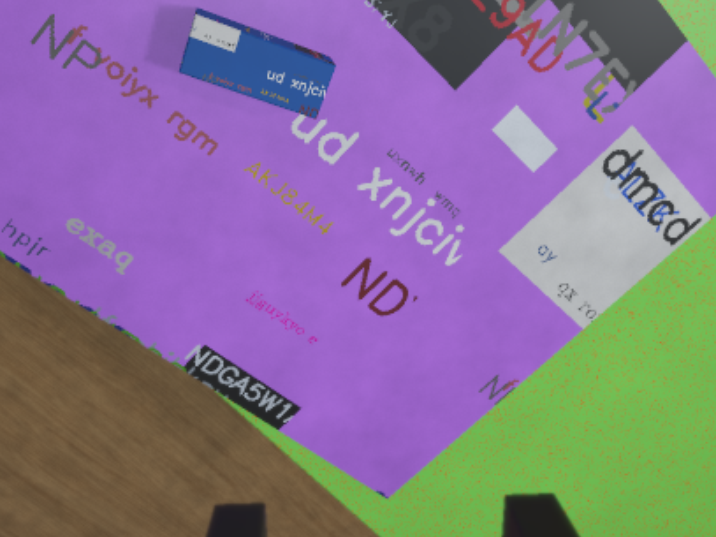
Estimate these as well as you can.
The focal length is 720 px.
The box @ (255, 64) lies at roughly 368 mm from the camera.
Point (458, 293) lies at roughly 484 mm from the camera.
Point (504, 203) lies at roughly 459 mm from the camera.
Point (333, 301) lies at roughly 471 mm from the camera.
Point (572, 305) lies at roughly 505 mm from the camera.
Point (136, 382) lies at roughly 1445 mm from the camera.
